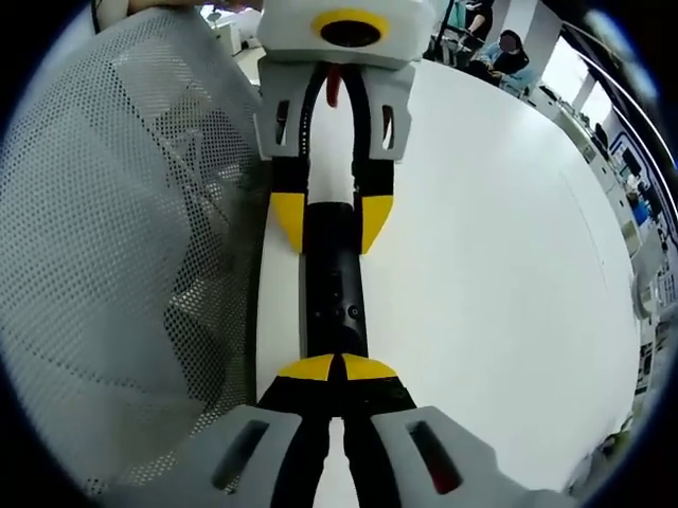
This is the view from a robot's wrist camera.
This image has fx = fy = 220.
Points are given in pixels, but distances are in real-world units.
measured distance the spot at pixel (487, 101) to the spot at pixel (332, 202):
57 centimeters.
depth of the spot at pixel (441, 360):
14 centimeters.
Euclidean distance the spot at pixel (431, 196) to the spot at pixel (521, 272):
13 centimeters.
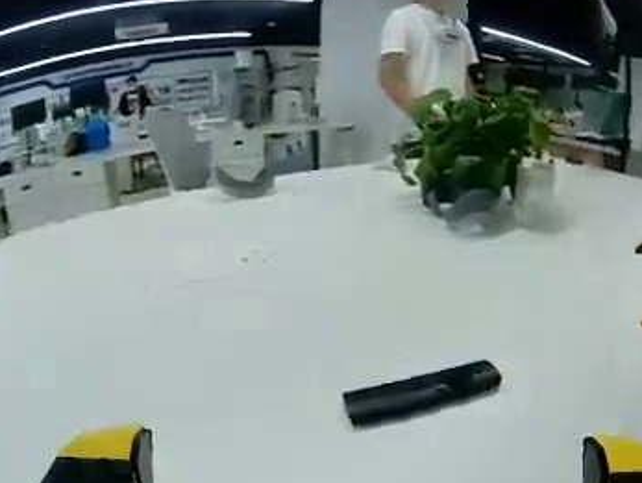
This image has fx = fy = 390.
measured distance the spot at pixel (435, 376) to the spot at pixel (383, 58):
148 centimeters.
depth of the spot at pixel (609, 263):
55 centimeters.
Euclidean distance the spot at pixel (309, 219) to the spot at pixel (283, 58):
467 centimeters.
